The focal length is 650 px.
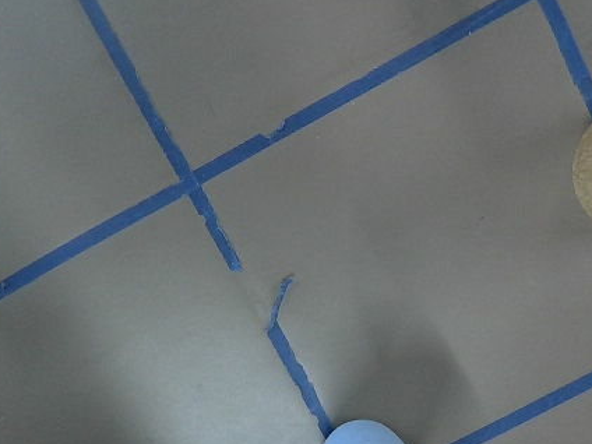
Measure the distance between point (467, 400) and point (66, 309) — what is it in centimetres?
26.8

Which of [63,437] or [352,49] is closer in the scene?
[352,49]

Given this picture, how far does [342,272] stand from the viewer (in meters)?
0.413

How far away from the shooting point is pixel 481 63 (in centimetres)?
39.8

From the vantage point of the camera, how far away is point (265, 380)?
422 mm

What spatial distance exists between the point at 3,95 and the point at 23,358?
168mm

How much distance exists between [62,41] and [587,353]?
38.4cm

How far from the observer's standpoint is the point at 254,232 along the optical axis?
0.413 meters

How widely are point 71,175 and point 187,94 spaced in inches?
3.52

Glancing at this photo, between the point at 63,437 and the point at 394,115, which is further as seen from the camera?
the point at 63,437

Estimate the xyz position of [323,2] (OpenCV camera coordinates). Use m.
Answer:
(0.017, -0.132, 0.400)

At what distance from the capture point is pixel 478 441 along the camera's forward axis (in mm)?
418

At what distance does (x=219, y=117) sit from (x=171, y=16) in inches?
2.63

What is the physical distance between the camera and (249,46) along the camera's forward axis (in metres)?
0.404

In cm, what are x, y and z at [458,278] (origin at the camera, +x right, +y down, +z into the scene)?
(10.4, 3.6, 41.0)

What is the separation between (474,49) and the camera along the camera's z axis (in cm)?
39.8

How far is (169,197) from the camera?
414 millimetres

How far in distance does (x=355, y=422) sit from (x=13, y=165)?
0.892 feet

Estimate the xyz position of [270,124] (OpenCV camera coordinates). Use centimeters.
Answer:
(-1.6, -6.0, 40.7)

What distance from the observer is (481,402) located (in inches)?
16.39
